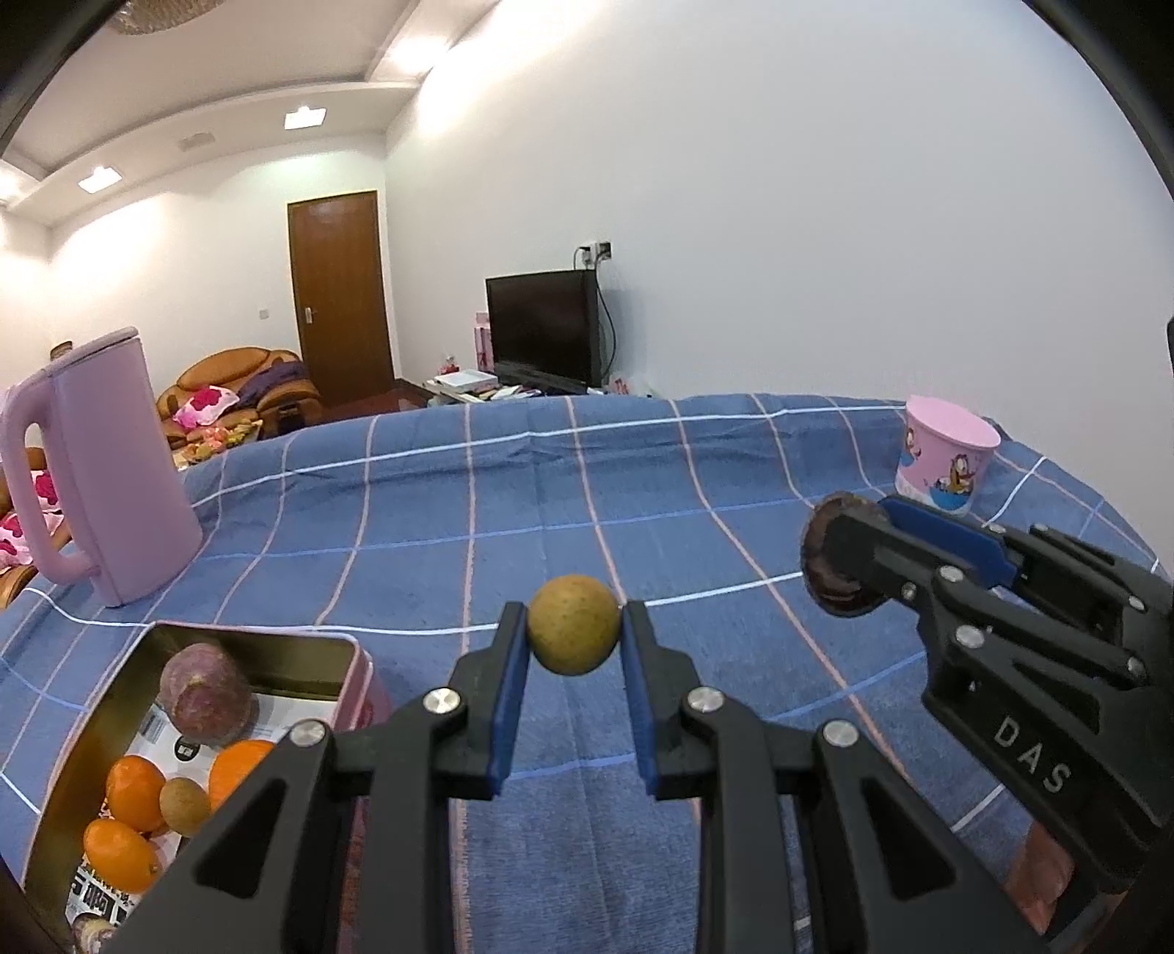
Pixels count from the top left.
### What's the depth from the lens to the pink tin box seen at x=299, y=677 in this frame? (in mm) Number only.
175

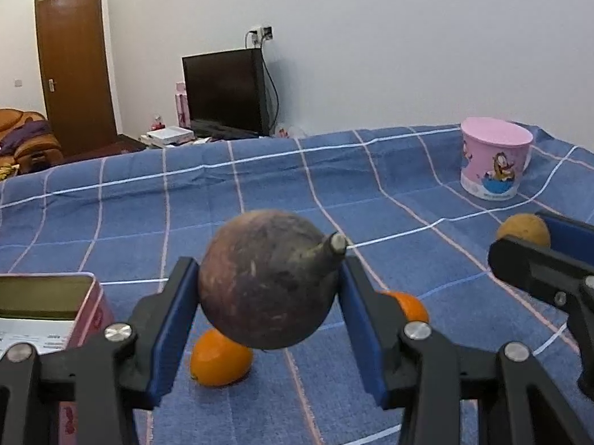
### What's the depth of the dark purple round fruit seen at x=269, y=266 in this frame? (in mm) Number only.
98

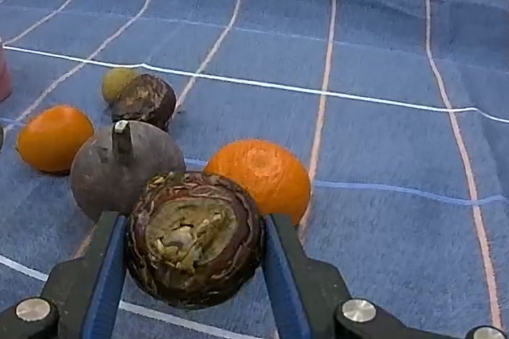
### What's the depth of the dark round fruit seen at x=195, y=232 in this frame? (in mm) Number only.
104

